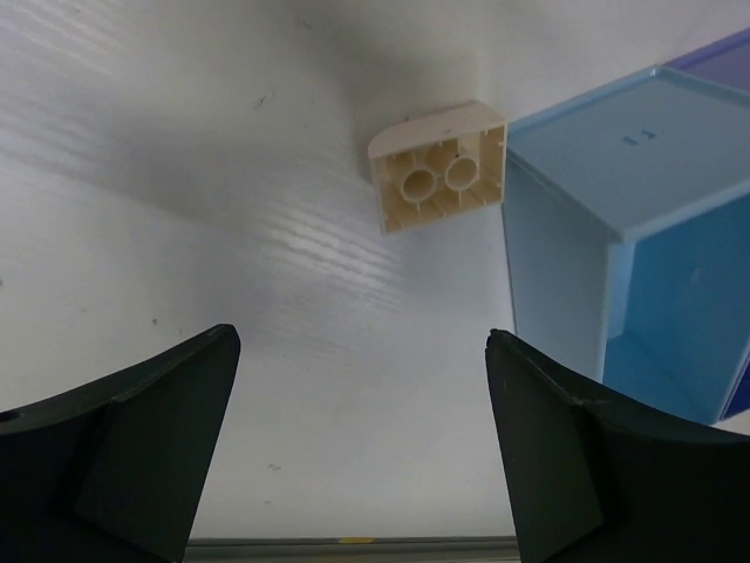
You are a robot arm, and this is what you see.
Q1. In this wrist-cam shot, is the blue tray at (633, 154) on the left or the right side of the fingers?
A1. Pretty sure it's right.

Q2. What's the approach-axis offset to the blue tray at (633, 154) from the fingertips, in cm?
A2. Approximately 4.2 cm.

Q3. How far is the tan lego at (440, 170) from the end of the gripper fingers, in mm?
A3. I estimate 62 mm.

